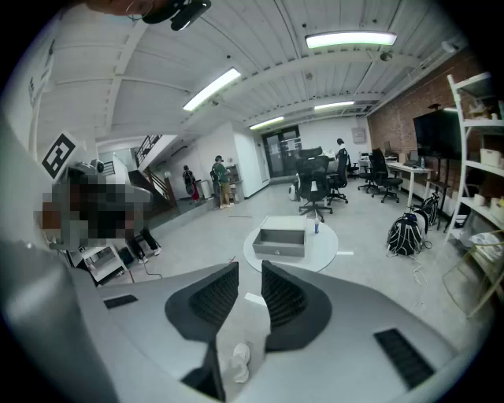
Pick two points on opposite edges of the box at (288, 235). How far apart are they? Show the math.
Actual size ≈ 25.0 cm
Edges: (258, 234), (305, 236)
Size in the image = √((305 − 258)² + (236 − 234)²) = 47 px
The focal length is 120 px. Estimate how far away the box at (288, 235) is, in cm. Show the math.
Distance = focal length × actual size ÷ size in the image = 120 × 25.0 ÷ 47 = 63.8 cm
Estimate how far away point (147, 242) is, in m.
1.71
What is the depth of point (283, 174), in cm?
570.5
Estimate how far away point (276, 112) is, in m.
3.31
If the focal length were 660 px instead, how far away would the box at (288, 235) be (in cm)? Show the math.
Distance = focal length × actual size ÷ size in the image = 660 × 25.0 ÷ 47 = 351.1 cm
